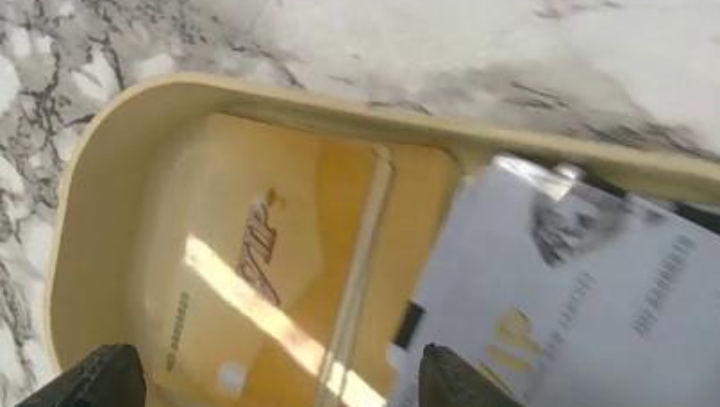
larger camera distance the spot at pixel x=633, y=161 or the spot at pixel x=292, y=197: the spot at pixel x=292, y=197
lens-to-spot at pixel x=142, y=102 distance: 8.0 inches
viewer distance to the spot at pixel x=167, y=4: 9.8 inches
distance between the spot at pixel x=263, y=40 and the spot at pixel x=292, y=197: 2.0 inches
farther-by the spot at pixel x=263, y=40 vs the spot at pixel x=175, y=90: 1.4 inches
